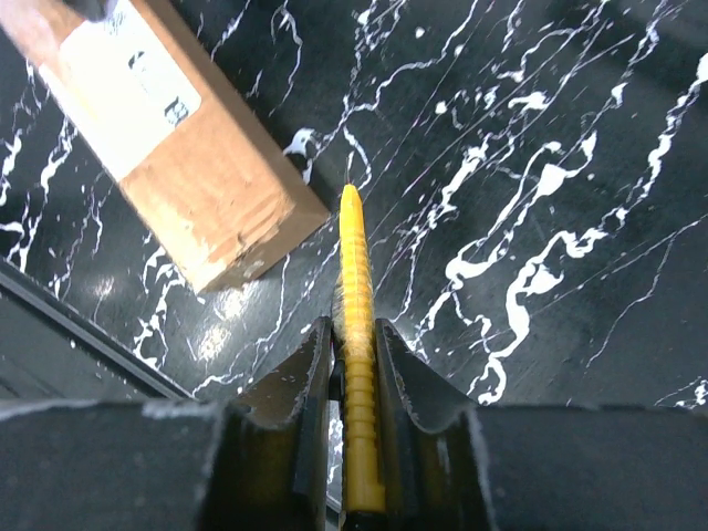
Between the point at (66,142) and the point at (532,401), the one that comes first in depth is the point at (532,401).
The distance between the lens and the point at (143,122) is 22 centimeters.
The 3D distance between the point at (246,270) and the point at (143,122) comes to 9 centimeters.
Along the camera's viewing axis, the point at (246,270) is 24 centimeters out.
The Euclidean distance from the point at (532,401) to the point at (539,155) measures 15 centimeters.
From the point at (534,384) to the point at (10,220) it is 39 centimeters.
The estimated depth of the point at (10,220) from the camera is 32 centimeters.
